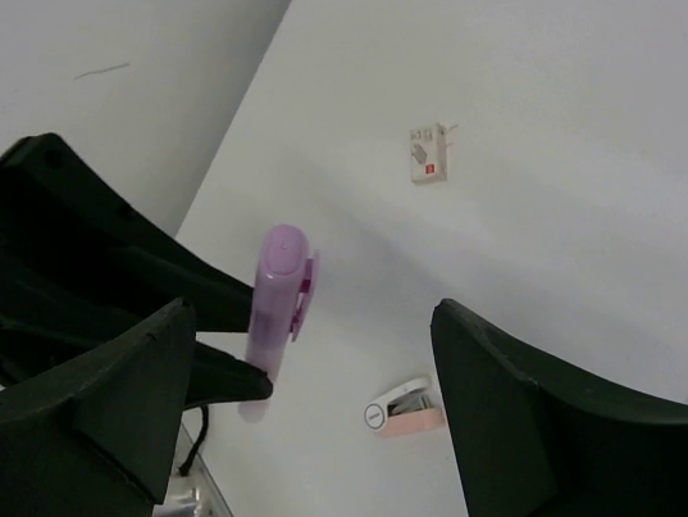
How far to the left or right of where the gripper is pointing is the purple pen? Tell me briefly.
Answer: It comes to 8 millimetres to the left.
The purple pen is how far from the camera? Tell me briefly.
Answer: I'd say 148 millimetres.
